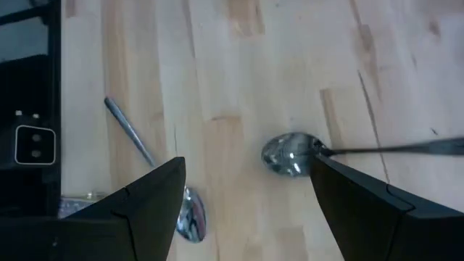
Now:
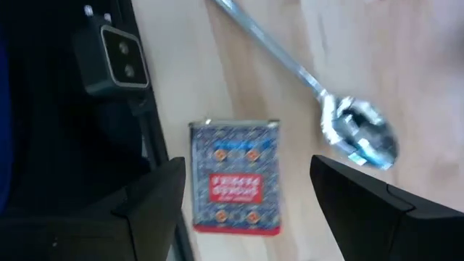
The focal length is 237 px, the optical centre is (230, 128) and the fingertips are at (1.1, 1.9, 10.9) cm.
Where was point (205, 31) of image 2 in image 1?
[103, 131]
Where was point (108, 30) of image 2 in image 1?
[26, 126]
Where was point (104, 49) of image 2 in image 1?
[16, 140]
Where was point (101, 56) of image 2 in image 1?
[12, 144]
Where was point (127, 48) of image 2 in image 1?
[40, 137]
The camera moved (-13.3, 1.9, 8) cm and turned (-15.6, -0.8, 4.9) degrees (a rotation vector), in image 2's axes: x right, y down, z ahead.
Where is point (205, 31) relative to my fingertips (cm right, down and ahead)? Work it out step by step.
Match in image 1: (103, 131)
Lens distortion: small
Without the rotation = (103, 131) rotated by (15.6, 0.8, -4.9) degrees = (102, 77)
Disparity in x = 102 - 205 = -103 px
Pixels from centre = 102 - 230 = -128 px
Depth = (focal length · move right - pixels from centre · move ahead) / disparity = (237 · (-13.3) - (-128) · 8) / (-103) = (-3152.1 - (-1024)) / (-103) = -2128.1 / (-103) = 20.7 cm
Right of the camera = (x - centre x) · depth / focal length = (205 - 230) · 20.7 / 237 = -2.2 cm
Down from the camera = (y - centre y) · depth / focal length = (31 - 128) · 20.7 / 237 = -8.5 cm
From the fingertips = (right, down, depth) - fingertips = (-2.2, -8.5, 20.7) - (1.1, 1.9, 10.9) = (-3.3, -10.4, 9.8) cm
Between the fingers? no
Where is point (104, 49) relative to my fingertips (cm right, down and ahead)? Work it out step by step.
Match in image 1: (16, 140)
Lens distortion: small
Without the rotation = (16, 140) rotated by (15.6, 0.8, -4.9) degrees = (18, 93)
Disparity in x = 18 - 104 = -86 px
Pixels from centre = 18 - 230 = -212 px
Depth = (focal length · move right - pixels from centre · move ahead) / disparity = (237 · (-13.3) - (-212) · 8) / (-86) = (-3152.1 - (-1696)) / (-86) = -1456.1 / (-86) = 16.9 cm
Right of the camera = (x - centre x) · depth / focal length = (104 - 230) · 16.9 / 237 = -9.0 cm
Down from the camera = (y - centre y) · depth / focal length = (49 - 128) · 16.9 / 237 = -5.6 cm
From the fingertips = (right, down, depth) - fingertips = (-9.0, -5.6, 16.9) - (1.1, 1.9, 10.9) = (-10.1, -7.5, 6.0) cm
Between the fingers? no
